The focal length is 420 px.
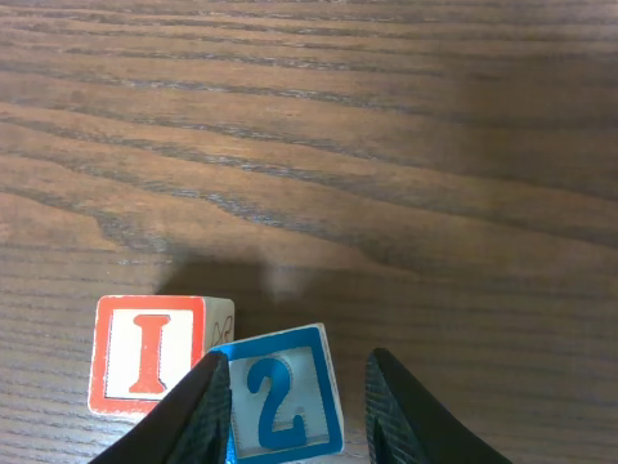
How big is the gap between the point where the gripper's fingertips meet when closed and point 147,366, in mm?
38

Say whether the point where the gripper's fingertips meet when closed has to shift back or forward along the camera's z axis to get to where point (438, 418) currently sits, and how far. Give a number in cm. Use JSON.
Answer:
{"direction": "back", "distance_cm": 3.0}

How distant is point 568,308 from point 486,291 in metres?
0.02

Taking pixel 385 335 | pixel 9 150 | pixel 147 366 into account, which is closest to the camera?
pixel 147 366

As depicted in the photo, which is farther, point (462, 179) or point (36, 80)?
point (36, 80)

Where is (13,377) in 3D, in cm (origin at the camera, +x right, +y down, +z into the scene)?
(-10.0, 4.9, 13.6)

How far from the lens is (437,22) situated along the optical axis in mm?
149

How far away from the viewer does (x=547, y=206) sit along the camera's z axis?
0.438 feet

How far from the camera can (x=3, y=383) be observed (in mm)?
136

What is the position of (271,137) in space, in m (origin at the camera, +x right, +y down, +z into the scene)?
(-0.013, -0.033, 0.146)

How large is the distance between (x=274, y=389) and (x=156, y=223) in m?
0.07

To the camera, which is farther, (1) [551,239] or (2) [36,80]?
(2) [36,80]

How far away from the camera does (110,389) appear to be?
10.3 centimetres

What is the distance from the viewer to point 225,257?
0.14 meters

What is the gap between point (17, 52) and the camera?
0.16 meters

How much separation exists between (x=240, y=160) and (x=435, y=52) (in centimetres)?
7.8

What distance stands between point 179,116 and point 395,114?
0.08 meters

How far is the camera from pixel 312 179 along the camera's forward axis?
14.1 centimetres

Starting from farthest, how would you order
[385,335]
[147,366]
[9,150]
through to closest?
[9,150] > [385,335] > [147,366]

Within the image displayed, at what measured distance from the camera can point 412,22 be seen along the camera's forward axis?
15.0cm

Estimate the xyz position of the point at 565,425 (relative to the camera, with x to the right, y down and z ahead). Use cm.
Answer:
(7.3, 5.5, 12.1)

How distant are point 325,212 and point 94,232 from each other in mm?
81

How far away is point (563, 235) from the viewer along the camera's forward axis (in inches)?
5.18

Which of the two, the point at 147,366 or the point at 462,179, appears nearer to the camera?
the point at 147,366

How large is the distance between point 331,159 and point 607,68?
0.314 ft

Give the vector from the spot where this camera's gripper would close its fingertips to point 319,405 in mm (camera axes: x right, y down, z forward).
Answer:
(7, 6, 3)

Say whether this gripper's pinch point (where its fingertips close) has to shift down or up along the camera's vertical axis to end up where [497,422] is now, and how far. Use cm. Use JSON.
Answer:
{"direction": "down", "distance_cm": 2.1}
